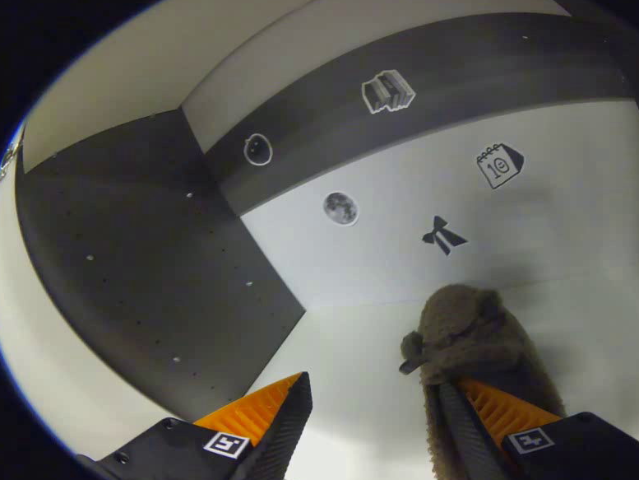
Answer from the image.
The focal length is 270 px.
Question: How much farther into the scene does pixel [251, 302] lie than pixel [596, 261], in inches? Return JSON.
Answer: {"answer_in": 7.9}

Question: What's the range from the camera to pixel [455, 123], in inches? Return JSON.
Answer: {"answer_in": 7.0}

Question: Tell me the distance from the camera to pixel [431, 106]. Use inches. Return JSON.
Answer: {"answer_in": 7.1}

Question: How far from the camera would you say pixel [196, 347] is, in inches? Return JSON.
Answer: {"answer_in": 10.4}

Question: What distance separates pixel [251, 302] from pixel [455, 123], in inches? Return JSON.
Answer: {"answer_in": 13.3}

